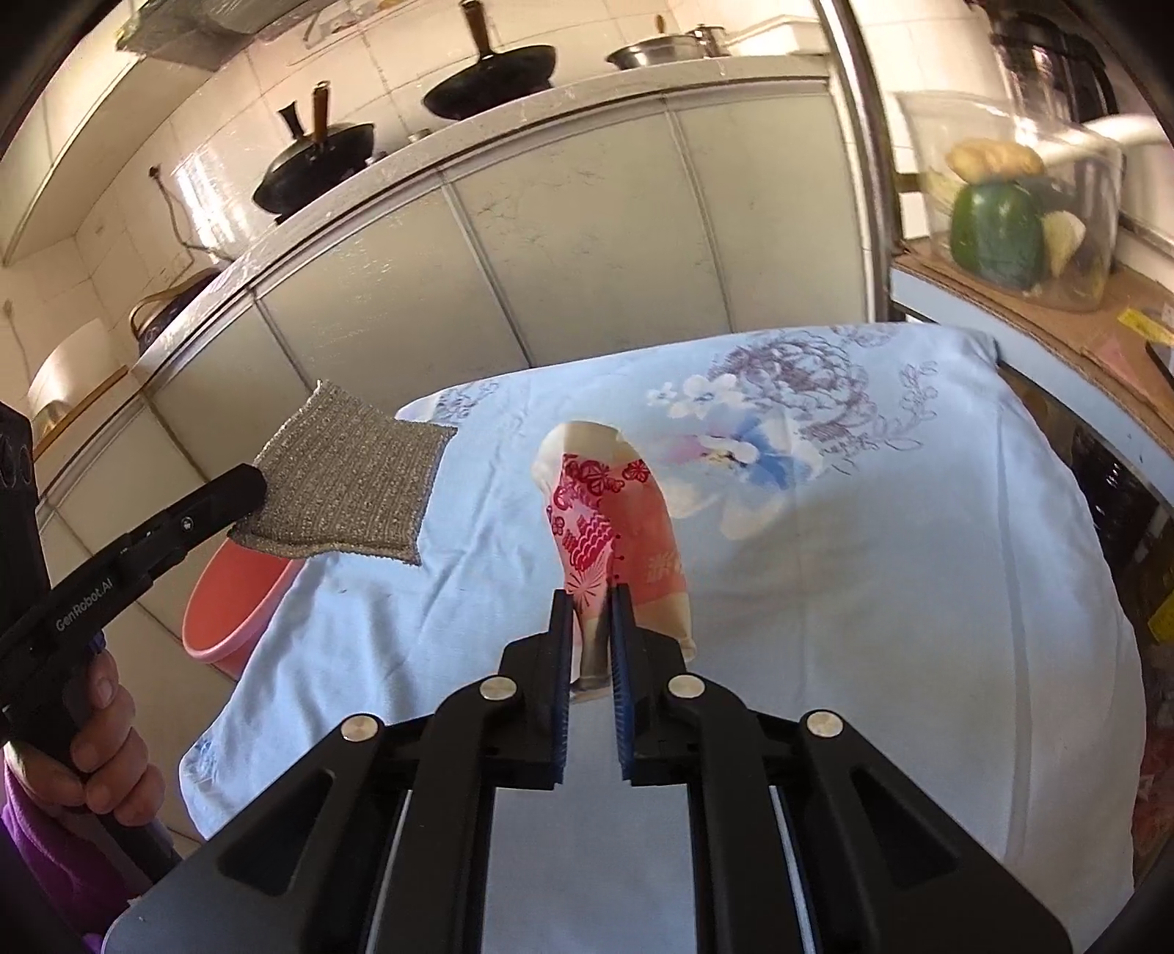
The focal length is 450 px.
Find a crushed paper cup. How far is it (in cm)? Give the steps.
Location: (605, 501)
Opposite edges: (562, 562), (674, 540)
Size in pixels = sqrt((674 - 562)**2 + (562 - 540)**2) = 114 px
True size ~ 3.4 cm
Depth = focal length * true size / size in pixels = 450 * 3.4 / 114 = 13.4 cm
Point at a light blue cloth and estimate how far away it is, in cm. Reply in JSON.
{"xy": [890, 555], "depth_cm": 17.2}
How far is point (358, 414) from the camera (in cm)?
21.3
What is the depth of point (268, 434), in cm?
74.6
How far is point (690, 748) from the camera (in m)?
0.07
